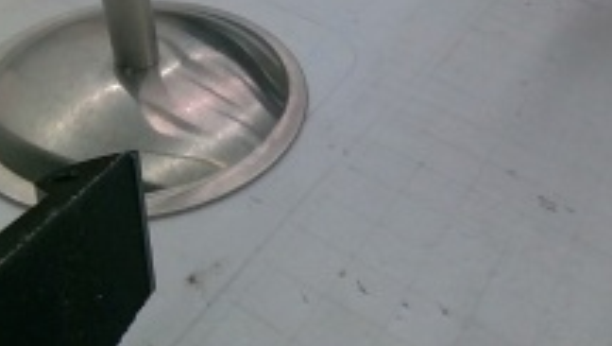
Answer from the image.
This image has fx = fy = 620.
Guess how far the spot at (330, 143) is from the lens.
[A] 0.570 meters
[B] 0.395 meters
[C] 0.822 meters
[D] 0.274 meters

[D] 0.274 meters

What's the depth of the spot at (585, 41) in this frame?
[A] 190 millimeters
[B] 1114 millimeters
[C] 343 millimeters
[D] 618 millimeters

[C] 343 millimeters

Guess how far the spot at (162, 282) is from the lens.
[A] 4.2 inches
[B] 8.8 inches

[B] 8.8 inches

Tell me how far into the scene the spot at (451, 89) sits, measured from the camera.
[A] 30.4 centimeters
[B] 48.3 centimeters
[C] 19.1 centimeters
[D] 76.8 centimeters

[A] 30.4 centimeters

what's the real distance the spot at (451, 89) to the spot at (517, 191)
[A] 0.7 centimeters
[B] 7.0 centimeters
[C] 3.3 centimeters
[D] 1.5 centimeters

[B] 7.0 centimeters

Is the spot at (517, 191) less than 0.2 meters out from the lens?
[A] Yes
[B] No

[B] No

